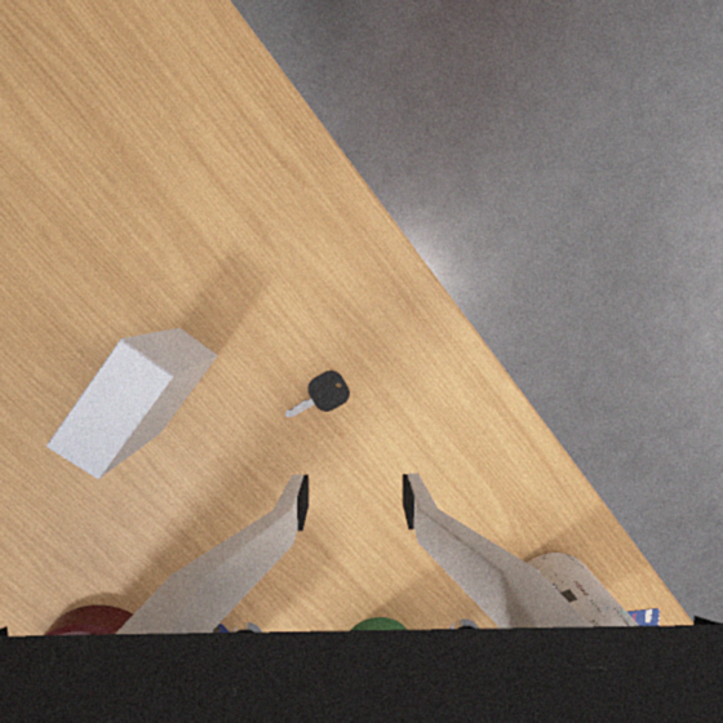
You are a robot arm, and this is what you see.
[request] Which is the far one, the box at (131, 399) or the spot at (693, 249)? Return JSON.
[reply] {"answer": "spot at (693, 249)"}
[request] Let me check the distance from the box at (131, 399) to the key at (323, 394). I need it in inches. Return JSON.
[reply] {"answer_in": 4.5}
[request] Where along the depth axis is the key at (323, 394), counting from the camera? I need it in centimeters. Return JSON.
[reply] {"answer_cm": 25.5}
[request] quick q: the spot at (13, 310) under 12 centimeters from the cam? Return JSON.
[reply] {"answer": false}
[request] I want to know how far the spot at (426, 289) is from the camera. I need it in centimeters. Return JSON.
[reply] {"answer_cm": 24.9}
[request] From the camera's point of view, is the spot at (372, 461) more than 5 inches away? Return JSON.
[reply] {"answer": true}
